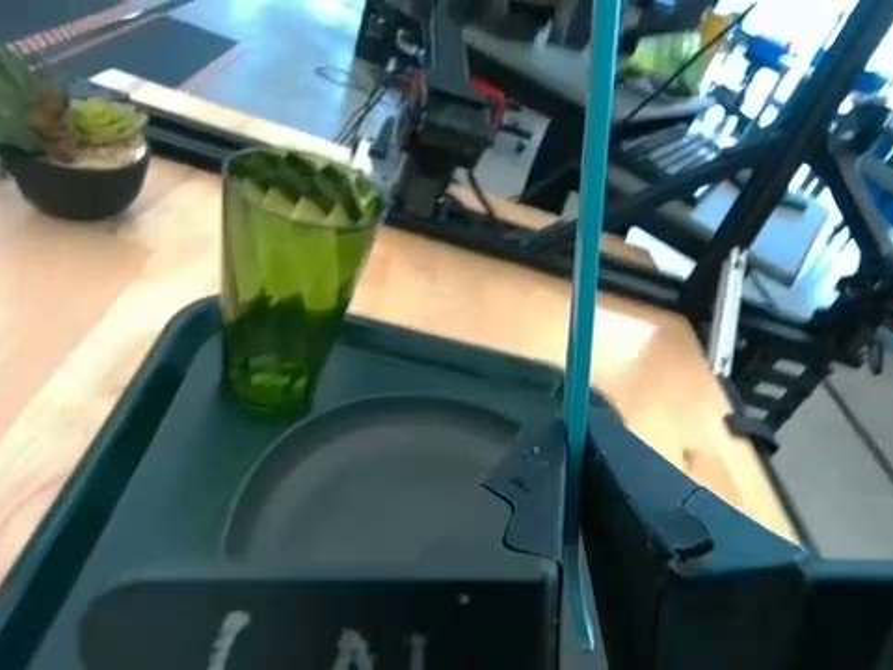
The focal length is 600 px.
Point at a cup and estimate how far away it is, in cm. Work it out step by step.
Pixel: (283, 287)
Edges: (224, 280), (356, 282)
Apparent size = √((356 - 224)² + (282 - 280)²) = 132 px
True size ≈ 7.6 cm
Distance from the camera = focal length · true size / apparent size = 600 · 7.6 / 132 = 34.5 cm
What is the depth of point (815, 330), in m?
0.810
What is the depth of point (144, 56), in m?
2.731
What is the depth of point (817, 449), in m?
2.244
